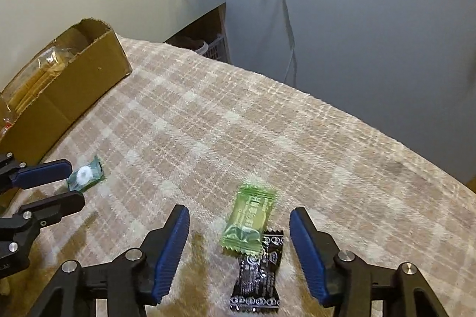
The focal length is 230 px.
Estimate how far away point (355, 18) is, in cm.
40.3
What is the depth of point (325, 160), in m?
0.156
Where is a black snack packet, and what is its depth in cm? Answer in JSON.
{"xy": [255, 292], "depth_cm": 11.2}
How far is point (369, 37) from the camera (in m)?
0.415
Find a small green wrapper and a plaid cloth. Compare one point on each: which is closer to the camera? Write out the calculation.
Small green wrapper: pixel (242, 234), depth ≈ 12.9 cm
Plaid cloth: pixel (191, 126), depth ≈ 18.6 cm
Compare the depths: 12.9 < 18.6
Answer: small green wrapper
